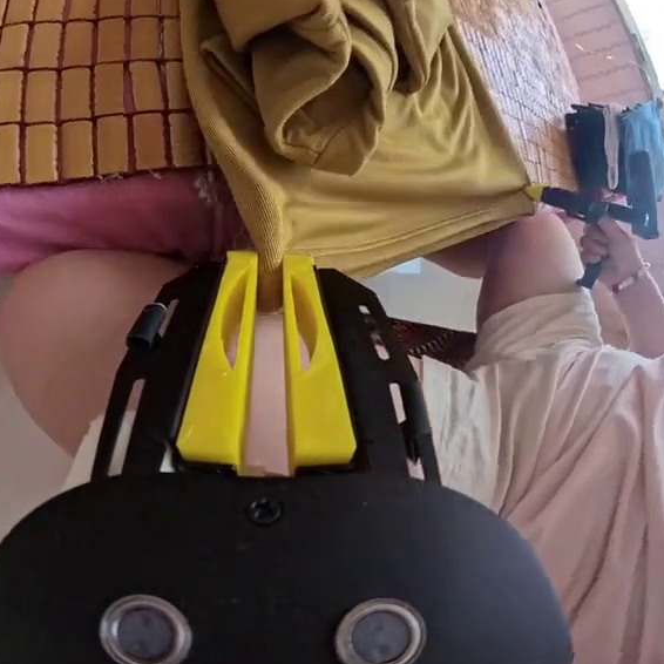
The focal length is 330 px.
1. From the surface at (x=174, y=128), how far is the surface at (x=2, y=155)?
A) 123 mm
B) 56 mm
A)
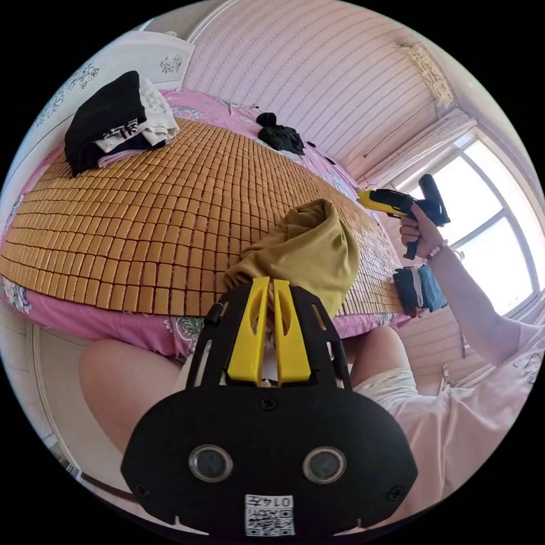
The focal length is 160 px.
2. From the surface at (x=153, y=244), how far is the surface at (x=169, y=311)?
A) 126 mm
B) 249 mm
A)
